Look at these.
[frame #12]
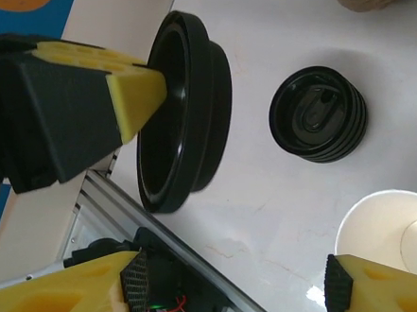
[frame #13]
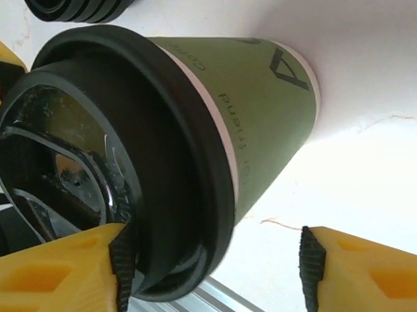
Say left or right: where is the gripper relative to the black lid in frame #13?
Right.
